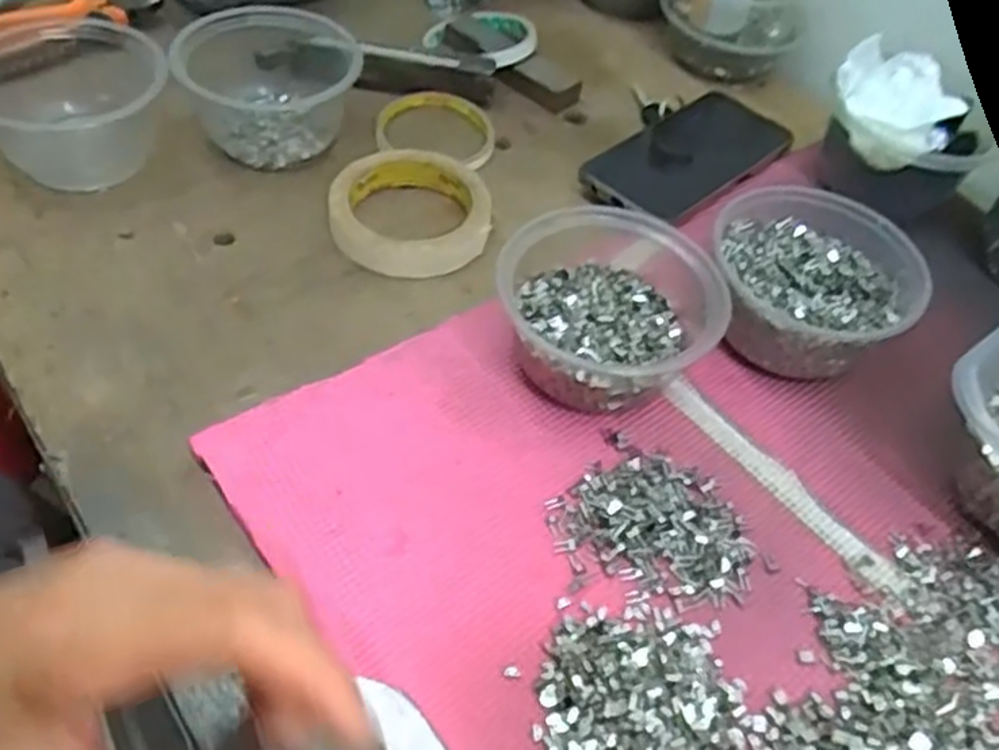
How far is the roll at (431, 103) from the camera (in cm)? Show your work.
Endpoints: (377, 115), (495, 141)
Physical size ≈ 8.5 cm
Apparent size = √((495 - 377)² + (141 - 115)²) = 121 px
Focal length ≈ 880 px
Distance = focal length · physical size / apparent size = 880 · 8.5 / 121 = 61.8 cm
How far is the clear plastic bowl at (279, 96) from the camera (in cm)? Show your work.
Endpoints: (169, 64), (363, 64)
Physical size ≈ 13.0 cm
Apparent size = 363 - 169 = 194 px
Distance = focal length · physical size / apparent size = 880 · 13.0 / 194 = 59.0 cm
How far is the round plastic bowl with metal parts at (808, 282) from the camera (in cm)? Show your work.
Endpoints: (720, 272), (931, 272)
Physical size ≈ 12.1 cm
Apparent size = 931 - 720 = 211 px
Distance = focal length · physical size / apparent size = 880 · 12.1 / 211 = 50.5 cm
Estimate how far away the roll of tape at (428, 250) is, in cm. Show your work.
Endpoints: (328, 214), (491, 214)
Physical size ≈ 10.3 cm
Apparent size = 491 - 328 = 163 px
Distance = focal length · physical size / apparent size = 880 · 10.3 / 163 = 55.6 cm
